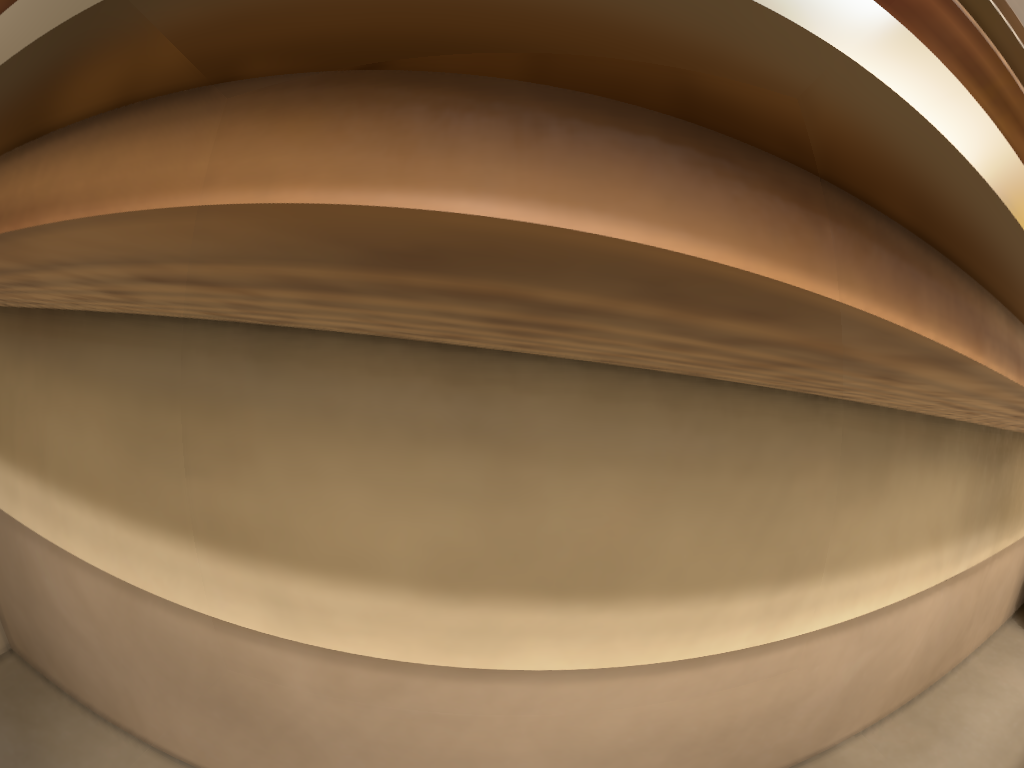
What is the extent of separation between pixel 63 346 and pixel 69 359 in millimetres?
29

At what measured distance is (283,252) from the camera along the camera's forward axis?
111 mm

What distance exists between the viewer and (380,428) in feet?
1.43

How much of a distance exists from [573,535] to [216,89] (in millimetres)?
485

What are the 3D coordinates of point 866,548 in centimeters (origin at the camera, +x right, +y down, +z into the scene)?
(62.5, 29.0, 51.8)

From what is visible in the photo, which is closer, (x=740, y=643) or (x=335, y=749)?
(x=740, y=643)

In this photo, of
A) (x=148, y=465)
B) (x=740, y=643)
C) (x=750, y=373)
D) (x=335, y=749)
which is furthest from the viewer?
(x=335, y=749)

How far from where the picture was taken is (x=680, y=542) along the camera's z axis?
47.5 centimetres

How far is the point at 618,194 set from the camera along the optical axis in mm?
79

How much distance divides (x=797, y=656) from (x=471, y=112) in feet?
3.94

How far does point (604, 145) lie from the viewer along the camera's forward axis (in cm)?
7.8

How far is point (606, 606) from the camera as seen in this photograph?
46.7 centimetres

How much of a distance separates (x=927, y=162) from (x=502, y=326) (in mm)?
218

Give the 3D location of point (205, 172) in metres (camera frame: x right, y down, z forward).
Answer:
(-0.069, -0.048, 0.069)

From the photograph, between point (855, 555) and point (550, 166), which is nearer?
point (550, 166)

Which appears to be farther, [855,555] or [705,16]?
[855,555]

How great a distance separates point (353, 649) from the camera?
1.431ft

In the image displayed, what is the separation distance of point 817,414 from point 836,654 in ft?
2.81

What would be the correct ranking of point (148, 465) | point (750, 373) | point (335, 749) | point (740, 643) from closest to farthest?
point (750, 373)
point (148, 465)
point (740, 643)
point (335, 749)

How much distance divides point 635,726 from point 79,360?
1.22m

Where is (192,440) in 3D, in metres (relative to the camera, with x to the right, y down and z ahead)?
(-0.392, 0.069, 0.411)

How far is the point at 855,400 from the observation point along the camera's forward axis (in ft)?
1.57

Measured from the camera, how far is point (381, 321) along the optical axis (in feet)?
0.94
